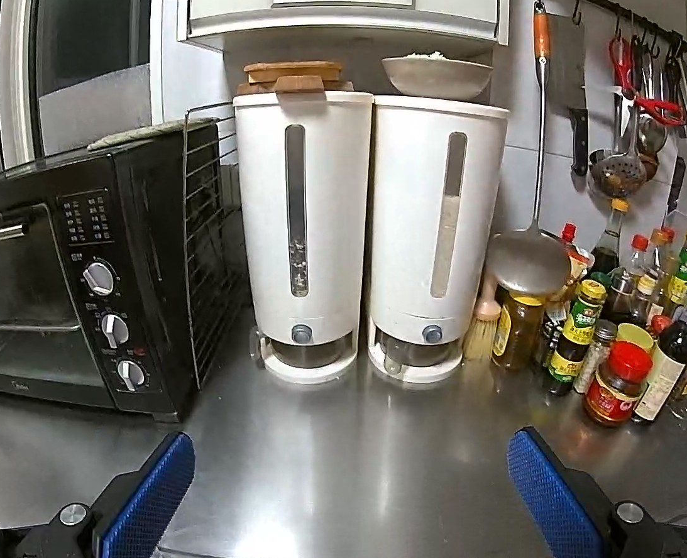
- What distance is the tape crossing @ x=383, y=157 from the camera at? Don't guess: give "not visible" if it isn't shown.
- not visible
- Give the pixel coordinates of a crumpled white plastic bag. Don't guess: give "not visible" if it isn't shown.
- not visible
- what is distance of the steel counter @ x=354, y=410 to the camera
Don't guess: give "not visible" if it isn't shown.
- 0.505 meters.
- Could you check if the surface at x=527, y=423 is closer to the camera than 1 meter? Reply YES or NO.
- YES.
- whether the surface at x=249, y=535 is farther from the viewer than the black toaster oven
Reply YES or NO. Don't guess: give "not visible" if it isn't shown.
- NO.
